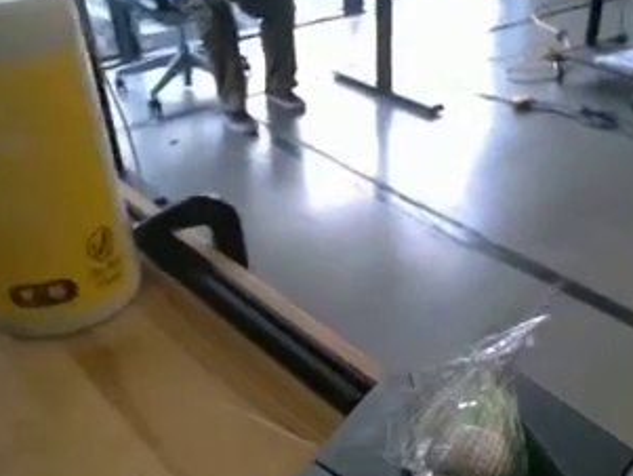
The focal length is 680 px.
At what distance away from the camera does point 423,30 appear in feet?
13.962

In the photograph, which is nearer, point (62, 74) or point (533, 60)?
point (62, 74)

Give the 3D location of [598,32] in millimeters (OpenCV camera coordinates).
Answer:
(1540, -1121, 3632)

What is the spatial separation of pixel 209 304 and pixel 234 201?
2045 mm

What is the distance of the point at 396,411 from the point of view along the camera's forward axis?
8.6cm

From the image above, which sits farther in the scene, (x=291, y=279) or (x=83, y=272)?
(x=291, y=279)

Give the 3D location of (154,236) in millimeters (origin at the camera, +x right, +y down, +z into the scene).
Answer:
(-126, 0, 559)

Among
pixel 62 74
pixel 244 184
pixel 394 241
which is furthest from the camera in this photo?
pixel 244 184

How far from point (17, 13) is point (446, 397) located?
380 mm

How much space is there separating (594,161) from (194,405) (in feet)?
8.340

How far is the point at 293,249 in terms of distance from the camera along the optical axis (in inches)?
87.30

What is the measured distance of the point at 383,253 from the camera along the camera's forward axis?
2.148 m

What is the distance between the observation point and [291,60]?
128.48 inches

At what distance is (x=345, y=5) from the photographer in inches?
175.63

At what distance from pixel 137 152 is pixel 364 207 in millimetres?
1077

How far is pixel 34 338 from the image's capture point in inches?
19.12

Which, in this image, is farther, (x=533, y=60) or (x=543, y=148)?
(x=533, y=60)

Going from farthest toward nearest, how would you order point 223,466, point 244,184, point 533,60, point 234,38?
point 533,60, point 234,38, point 244,184, point 223,466

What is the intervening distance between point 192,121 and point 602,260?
1974 millimetres

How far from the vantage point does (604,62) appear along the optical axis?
125.59 inches

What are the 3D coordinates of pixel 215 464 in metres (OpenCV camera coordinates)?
(-0.055, 0.124, 0.376)

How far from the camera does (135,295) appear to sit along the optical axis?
52.4 cm

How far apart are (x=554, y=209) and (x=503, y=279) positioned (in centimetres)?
48.8
